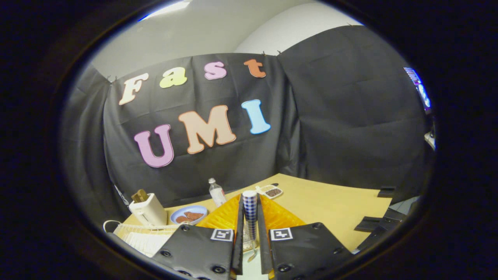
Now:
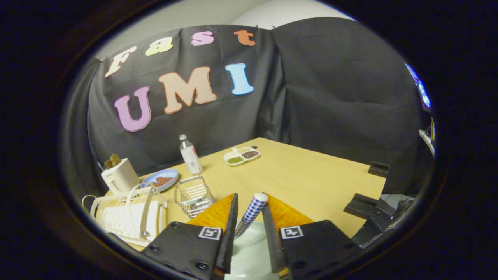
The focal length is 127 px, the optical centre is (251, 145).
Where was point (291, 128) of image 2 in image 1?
[308, 160]
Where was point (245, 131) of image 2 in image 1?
[265, 169]
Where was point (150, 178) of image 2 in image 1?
[178, 212]
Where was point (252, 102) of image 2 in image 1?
[270, 140]
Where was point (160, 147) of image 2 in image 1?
[184, 183]
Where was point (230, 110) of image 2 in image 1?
[250, 149]
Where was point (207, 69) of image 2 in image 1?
[224, 108]
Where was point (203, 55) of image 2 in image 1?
[219, 91]
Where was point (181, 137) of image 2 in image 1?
[210, 181]
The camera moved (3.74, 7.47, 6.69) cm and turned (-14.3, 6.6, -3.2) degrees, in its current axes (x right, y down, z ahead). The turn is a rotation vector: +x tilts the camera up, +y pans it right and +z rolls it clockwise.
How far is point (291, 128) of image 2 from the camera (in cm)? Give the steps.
Match in image 1: (308, 160)
Lens distortion: small
Corrected for the turn = (308, 160) rotated by (14.3, -6.6, 3.2) degrees = (291, 131)
Shift in y = 131 - 128 = 3 px, too small to triangulate
Depth ≈ 108.2 cm
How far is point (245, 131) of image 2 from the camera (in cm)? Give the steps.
Match in image 1: (265, 169)
Lens distortion: small
Corrected for the turn = (265, 169) rotated by (14.3, -6.6, 3.2) degrees = (250, 137)
Shift in y = 137 - 131 = 6 px, too small to triangulate
Depth ≈ 91.5 cm
